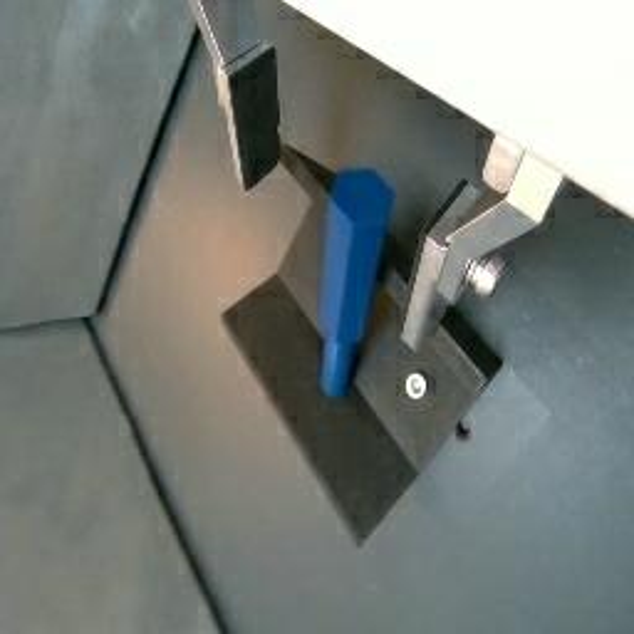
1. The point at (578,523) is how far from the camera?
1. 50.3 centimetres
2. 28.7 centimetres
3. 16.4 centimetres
3
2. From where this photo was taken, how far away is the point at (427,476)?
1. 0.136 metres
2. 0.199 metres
2
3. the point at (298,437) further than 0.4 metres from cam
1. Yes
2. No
2
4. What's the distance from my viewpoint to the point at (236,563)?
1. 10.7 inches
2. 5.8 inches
1
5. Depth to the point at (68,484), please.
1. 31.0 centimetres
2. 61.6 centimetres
1
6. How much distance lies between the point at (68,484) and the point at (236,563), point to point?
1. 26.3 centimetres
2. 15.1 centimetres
2
